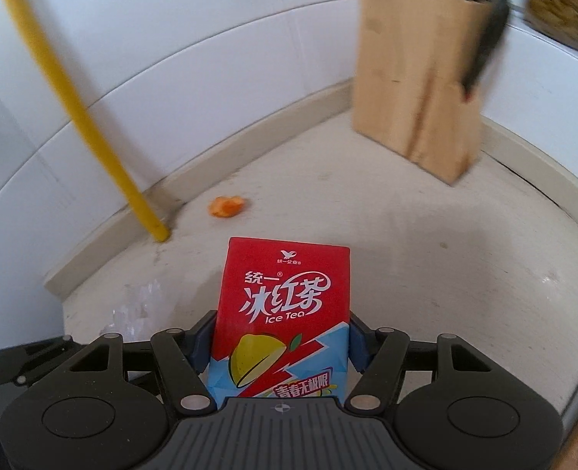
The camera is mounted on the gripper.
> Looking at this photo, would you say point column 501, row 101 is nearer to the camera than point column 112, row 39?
No.
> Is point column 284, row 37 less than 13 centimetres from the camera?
No.
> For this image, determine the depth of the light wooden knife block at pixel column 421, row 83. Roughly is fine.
The depth is 21 centimetres.
